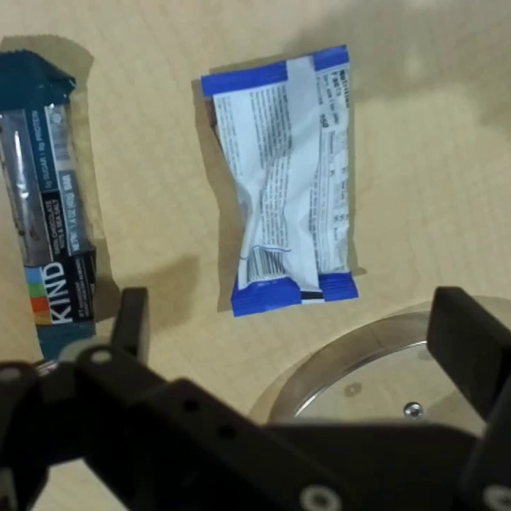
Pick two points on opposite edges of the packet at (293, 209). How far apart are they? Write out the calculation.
Real span ~ 13.2 cm
Opposite edges: (274, 63), (306, 302)
Apparent span = sqrt((306 - 274)**2 + (302 - 63)**2) = 241 px
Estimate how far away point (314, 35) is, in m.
0.247
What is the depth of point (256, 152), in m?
0.252
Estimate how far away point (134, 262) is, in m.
0.296
